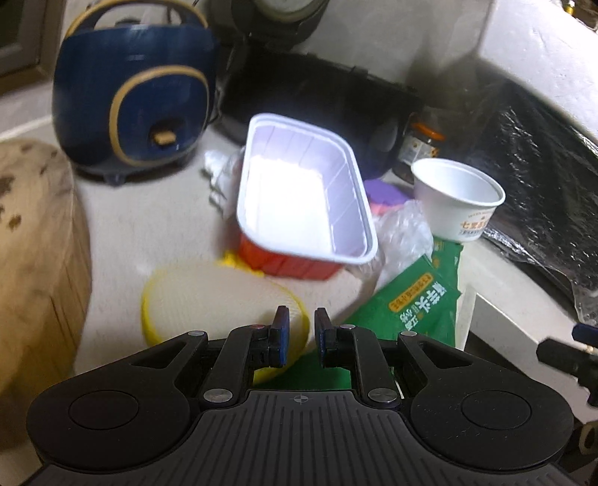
the blue rice cooker z-depth:
198 mm
camera-to-white paper bowl distance:
297 mm
depth of the spot at pixel 524,137:
298 mm
lens-to-round yellow-rimmed lid distance:
181 mm
